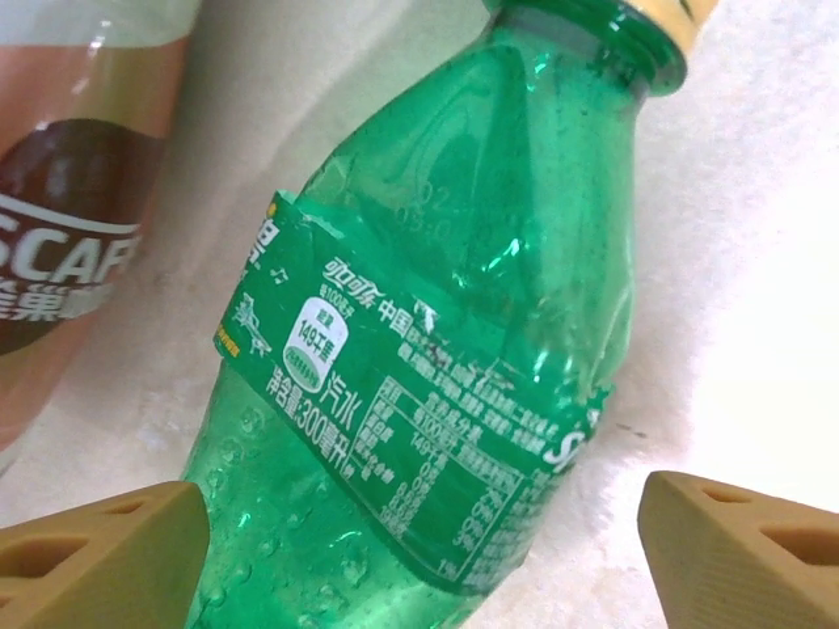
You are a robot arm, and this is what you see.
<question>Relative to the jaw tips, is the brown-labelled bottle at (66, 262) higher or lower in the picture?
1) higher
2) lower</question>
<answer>1) higher</answer>
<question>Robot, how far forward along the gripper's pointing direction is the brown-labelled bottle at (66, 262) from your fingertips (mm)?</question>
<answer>12 mm</answer>
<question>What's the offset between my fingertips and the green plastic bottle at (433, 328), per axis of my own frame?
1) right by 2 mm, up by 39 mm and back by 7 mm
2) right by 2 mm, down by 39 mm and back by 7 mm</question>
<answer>1) right by 2 mm, up by 39 mm and back by 7 mm</answer>
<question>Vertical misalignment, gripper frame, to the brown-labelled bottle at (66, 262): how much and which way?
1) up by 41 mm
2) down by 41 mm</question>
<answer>1) up by 41 mm</answer>
